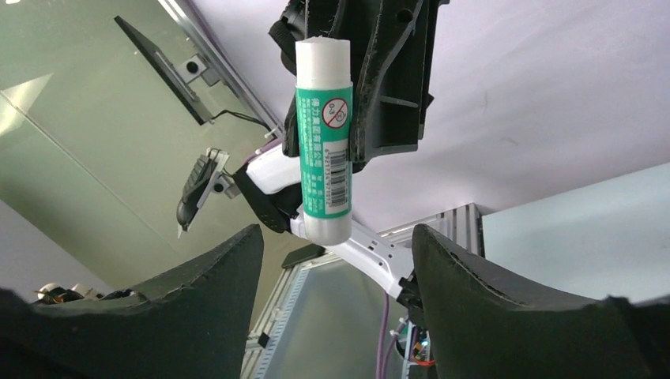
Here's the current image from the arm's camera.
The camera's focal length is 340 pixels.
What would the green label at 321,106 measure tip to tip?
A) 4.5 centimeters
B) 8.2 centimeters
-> A) 4.5 centimeters
